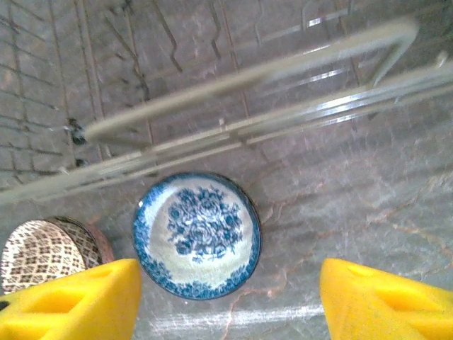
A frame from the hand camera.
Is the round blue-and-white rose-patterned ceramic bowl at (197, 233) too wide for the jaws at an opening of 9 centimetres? Yes.
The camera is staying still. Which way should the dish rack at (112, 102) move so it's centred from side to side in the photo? Right.
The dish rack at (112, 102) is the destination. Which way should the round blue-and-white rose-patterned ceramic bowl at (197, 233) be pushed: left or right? Left.
